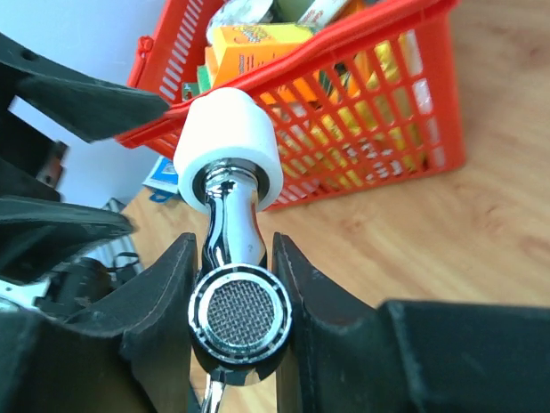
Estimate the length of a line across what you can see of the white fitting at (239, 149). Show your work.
Physical size ≈ 3.8 cm
Endpoints: (174, 162), (276, 142)
Size in pixels = √((276 - 174)² + (162 - 142)²) = 104 px
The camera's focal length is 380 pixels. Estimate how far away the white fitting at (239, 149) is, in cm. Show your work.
Depth = focal length × physical size / size in pixels = 380 × 3.8 / 104 = 13.9 cm
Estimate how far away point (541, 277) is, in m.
0.315
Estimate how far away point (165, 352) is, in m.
0.078
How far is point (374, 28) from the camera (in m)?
0.237
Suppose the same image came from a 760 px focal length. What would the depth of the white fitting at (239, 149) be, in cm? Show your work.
Depth = focal length × physical size / size in pixels = 760 × 3.8 / 104 = 27.8 cm
